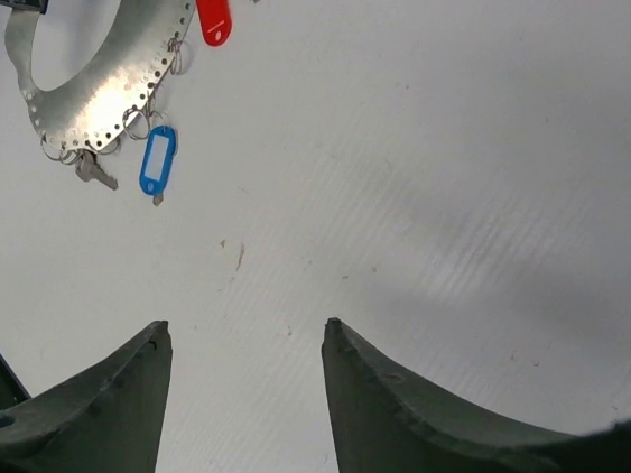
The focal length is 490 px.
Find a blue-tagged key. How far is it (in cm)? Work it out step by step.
Pixel: (161, 139)
Opposite edges: (150, 195), (166, 126)
Size in the image = sqrt((166 - 150)^2 + (195 - 126)^2) = 71 px
Real size ≈ 4.9 cm
Depth = focal length * real size / size in the image = 490 * 4.9 / 71 = 33.8 cm
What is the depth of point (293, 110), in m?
0.281
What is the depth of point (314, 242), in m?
0.274
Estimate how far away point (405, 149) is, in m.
0.244
